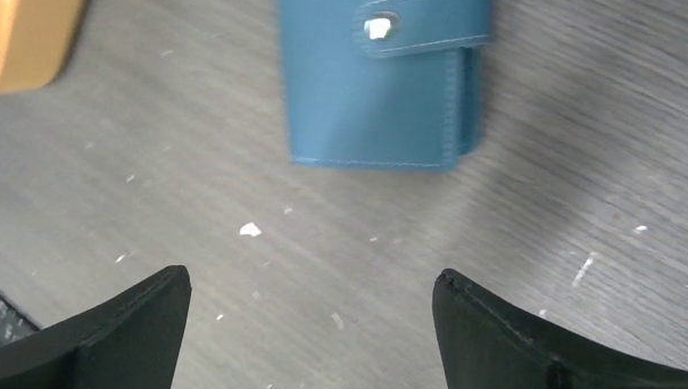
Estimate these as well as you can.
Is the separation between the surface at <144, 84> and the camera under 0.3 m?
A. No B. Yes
B
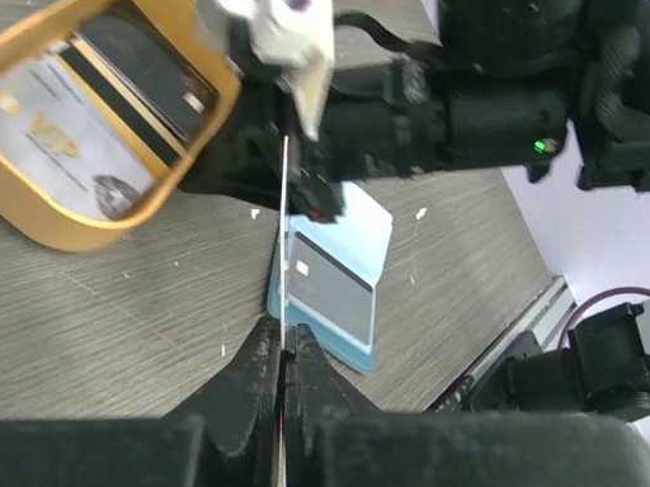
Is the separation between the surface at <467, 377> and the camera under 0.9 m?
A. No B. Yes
B
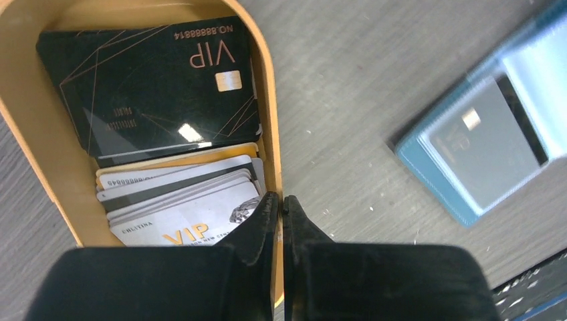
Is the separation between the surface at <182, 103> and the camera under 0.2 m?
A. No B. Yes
B
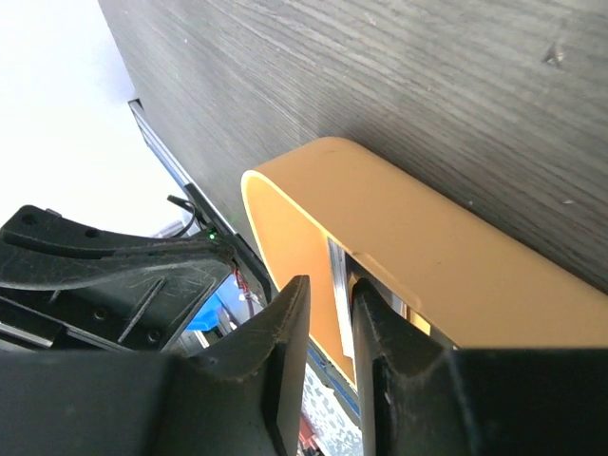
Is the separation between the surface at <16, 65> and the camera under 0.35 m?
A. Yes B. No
B
